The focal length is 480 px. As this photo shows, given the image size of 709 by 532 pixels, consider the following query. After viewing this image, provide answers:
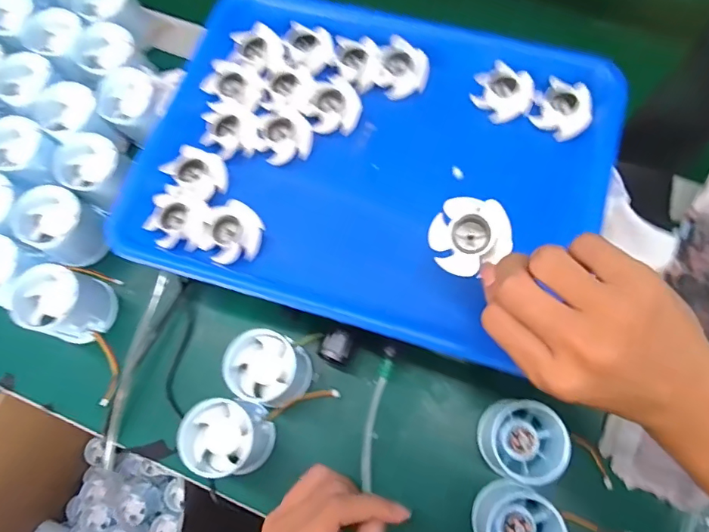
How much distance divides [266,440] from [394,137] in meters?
0.26

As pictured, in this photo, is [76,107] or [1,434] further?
[1,434]

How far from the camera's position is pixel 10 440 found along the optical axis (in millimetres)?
783

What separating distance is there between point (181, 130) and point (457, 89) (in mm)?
223

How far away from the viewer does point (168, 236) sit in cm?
35.9

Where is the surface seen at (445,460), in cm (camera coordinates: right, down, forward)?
(7.1, 15.0, 36.3)

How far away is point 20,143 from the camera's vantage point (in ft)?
1.50

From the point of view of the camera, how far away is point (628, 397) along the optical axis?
0.20m

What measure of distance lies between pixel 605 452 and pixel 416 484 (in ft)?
0.48

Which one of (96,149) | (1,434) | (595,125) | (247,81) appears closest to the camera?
(595,125)

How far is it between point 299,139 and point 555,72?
0.21 metres

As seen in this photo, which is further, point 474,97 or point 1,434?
point 1,434

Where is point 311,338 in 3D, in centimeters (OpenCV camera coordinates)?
(-3.4, 5.9, 39.3)

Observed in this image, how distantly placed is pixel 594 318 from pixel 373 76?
0.878 feet

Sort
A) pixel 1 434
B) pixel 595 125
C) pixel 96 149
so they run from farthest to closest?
pixel 1 434 > pixel 96 149 > pixel 595 125

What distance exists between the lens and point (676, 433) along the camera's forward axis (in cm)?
22.6

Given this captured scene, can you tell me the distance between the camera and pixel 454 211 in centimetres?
26.0

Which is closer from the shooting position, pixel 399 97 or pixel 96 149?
pixel 399 97

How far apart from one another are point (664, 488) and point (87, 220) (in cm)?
50.2

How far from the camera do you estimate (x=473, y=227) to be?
0.891 feet

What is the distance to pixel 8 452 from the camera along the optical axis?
78.7 cm

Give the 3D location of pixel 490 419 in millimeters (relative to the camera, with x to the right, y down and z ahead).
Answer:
(106, 119, 363)

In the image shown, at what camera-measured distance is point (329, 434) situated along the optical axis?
380 millimetres
